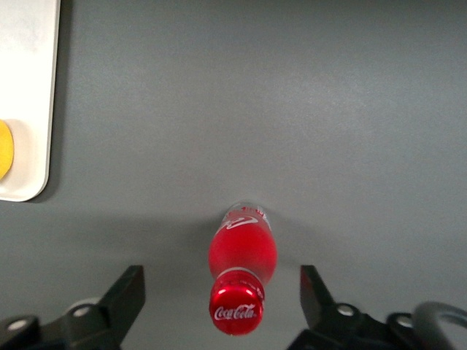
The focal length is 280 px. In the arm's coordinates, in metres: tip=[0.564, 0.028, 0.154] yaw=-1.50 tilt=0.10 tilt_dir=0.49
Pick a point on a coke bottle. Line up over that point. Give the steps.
Coke bottle: at (241, 266)
Where the gripper would land: (219, 271)
Error right in the image ≈ 0.013 m
Error up in the image ≈ -0.001 m
Image right, in the arm's axes = (cos(yaw), sin(yaw)) = (cos(-1.50), sin(-1.50)) = (0.071, -0.997)
Image up, in the arm's axes = (-sin(yaw), cos(yaw)) = (0.997, 0.071)
Move = error right × image right + error up × image up = 0.013 × (0.071, -0.997) + (-0.001) × (0.997, 0.071) = (0.000, -0.013) m
New position = tip + move = (0.564, 0.028) + (0.000, -0.013) = (0.564, 0.015) m
Length of the move = √(0.000² + (-0.013)²) = 0.013 m
Lined up before moving (within 0.02 m)? 0.013 < 0.02, so yes
